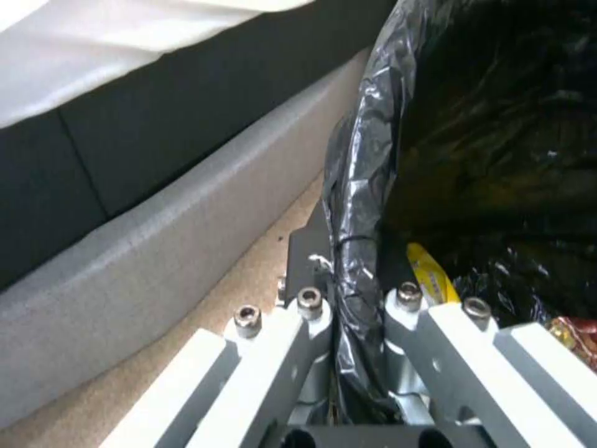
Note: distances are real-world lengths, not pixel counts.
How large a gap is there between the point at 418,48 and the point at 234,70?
1.173 ft

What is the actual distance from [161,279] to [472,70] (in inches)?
15.86

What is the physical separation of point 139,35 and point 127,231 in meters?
0.178

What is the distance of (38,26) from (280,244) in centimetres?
39.8

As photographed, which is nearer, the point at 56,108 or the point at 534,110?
the point at 534,110

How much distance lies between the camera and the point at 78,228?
34.9cm

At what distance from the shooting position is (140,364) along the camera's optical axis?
44.3 centimetres

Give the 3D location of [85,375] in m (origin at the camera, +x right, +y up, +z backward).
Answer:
(-0.296, -0.156, -0.416)

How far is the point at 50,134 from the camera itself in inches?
11.67

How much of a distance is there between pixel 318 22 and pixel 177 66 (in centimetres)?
26.0

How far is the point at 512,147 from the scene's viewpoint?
177 mm

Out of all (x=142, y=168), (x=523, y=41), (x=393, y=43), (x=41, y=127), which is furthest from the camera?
(x=142, y=168)

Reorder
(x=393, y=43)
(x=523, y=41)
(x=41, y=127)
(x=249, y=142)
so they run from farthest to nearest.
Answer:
(x=249, y=142)
(x=41, y=127)
(x=523, y=41)
(x=393, y=43)

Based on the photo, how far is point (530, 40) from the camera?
14.6cm

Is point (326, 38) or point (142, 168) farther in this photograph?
point (326, 38)

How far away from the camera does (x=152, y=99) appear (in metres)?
0.353

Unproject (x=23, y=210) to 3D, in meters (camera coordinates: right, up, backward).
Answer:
(-0.279, 0.012, -0.303)

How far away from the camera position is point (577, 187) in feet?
0.593

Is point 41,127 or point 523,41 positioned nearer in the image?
point 523,41

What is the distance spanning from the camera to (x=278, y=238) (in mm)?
568

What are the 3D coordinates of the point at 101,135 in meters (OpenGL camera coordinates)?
(-0.217, 0.075, -0.330)

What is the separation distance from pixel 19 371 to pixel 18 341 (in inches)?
1.63

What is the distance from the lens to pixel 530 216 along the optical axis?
19.4 centimetres
